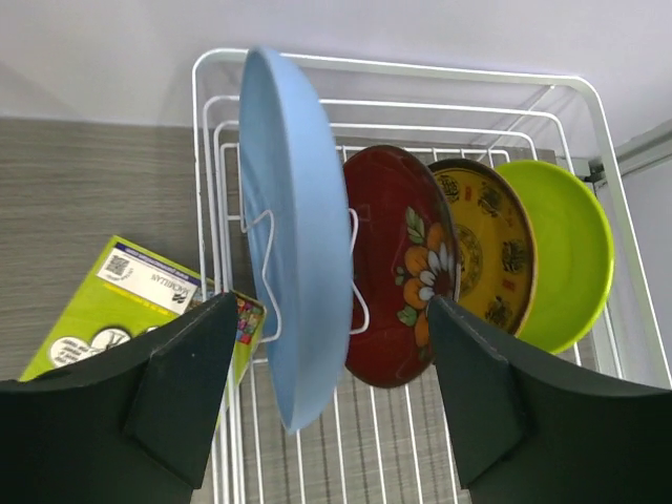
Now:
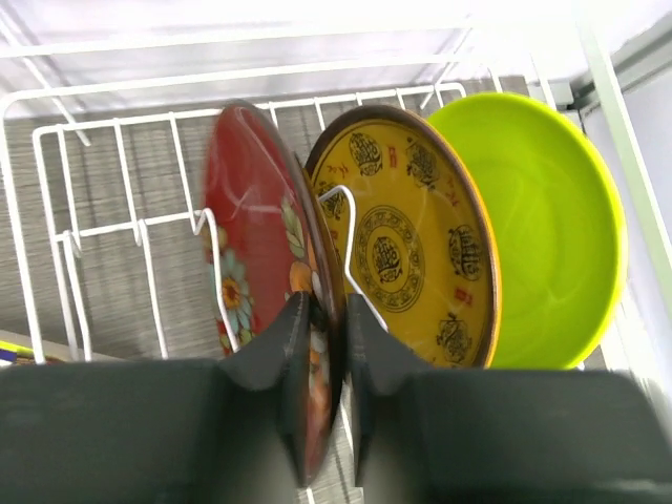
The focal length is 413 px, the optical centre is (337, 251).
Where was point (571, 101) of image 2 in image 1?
[588, 174]
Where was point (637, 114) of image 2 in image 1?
[637, 192]
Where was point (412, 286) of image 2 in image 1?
[471, 279]
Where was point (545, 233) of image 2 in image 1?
[562, 257]
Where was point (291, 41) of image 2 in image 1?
[401, 107]
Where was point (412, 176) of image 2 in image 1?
[480, 207]
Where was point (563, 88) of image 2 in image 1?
[583, 164]
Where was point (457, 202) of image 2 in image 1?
[512, 224]
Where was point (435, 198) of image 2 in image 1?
[496, 222]
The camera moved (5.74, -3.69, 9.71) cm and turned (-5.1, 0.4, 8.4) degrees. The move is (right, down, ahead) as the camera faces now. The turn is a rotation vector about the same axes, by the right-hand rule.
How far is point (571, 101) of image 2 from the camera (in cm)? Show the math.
Match in image 1: (588, 174)
Lens distortion: small
With the camera's turn undone = (588, 174) rotated by (5.1, -0.4, -8.4) degrees = (573, 99)
Parallax in x = 573 - 571 = 2 px, too small to triangulate
Depth by eye ~ 37.0 cm
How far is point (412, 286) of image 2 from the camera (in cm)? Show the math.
Match in image 1: (471, 279)
Lens distortion: small
With the camera's turn undone = (471, 279) rotated by (5.1, -0.4, -8.4) degrees = (468, 223)
Parallax in y = 223 - 286 = -63 px
Pixels from centre = 223 - 251 = -28 px
Depth = (focal length * move down - pixels from centre * move ahead) / parallax = (413 * (-3.69) - (-28) * 9.71) / (-63) = (-1523.97 - (-271.88)) / (-63) = -1252.09 / (-63) = 19.9 cm
